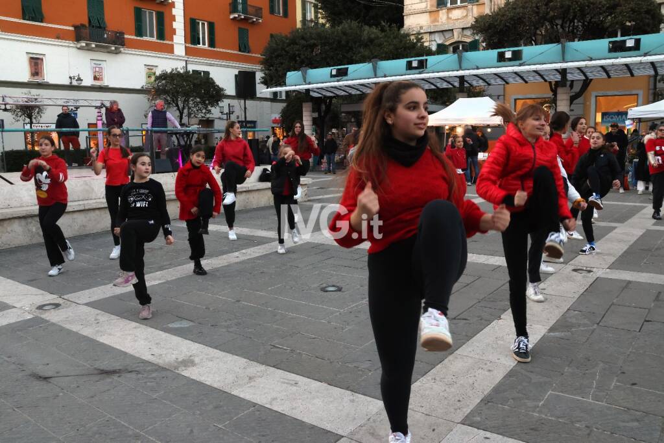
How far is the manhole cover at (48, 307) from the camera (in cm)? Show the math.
Endpoints: (36, 308), (61, 304)
Real span ≈ 24.3 cm
Span in the image = √((61 - 36)² + (308 - 304)²) = 25 px
Focal length ≈ 570 px
Distance = focal length × real span / span in the image = 570 × 24.3 / 25 = 554.0 cm
